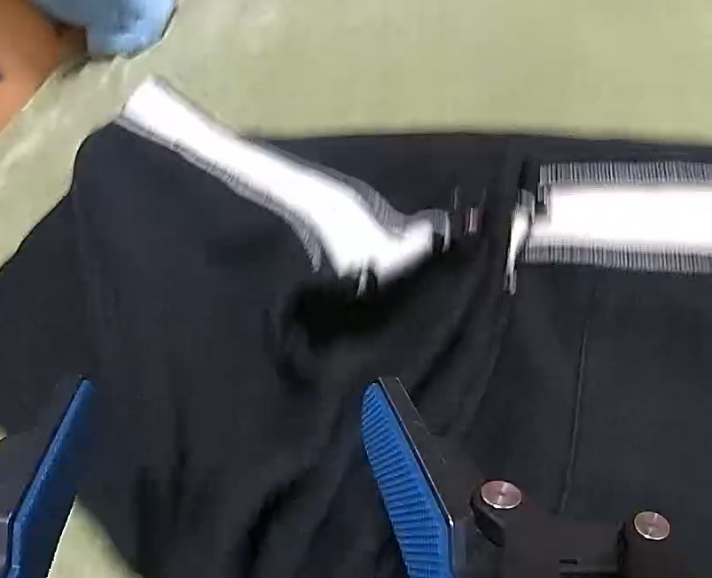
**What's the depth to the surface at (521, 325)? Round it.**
approx. 0.21 meters

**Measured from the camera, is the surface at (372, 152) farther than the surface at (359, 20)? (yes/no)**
no

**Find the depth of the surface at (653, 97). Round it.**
approx. 0.30 meters

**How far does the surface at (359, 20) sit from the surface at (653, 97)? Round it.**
approx. 0.29 meters

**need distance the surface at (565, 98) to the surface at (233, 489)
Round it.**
approx. 0.29 meters

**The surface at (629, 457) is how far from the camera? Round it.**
approx. 0.17 meters

